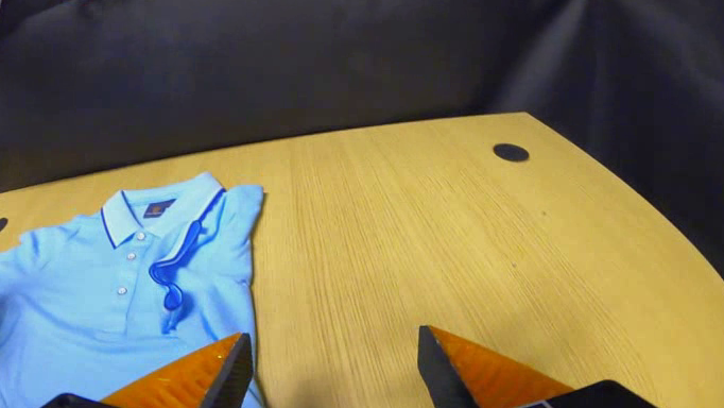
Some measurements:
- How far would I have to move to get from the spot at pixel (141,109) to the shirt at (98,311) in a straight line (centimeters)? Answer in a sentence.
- They're about 33.4 cm apart.
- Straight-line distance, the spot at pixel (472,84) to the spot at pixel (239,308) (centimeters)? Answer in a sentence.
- It's about 52.2 cm.
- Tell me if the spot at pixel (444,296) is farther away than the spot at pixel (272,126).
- no
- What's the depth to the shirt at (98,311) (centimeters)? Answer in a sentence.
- Its depth is about 23.5 cm.
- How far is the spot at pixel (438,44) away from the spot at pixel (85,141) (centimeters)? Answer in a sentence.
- I'd say 59.4 cm.
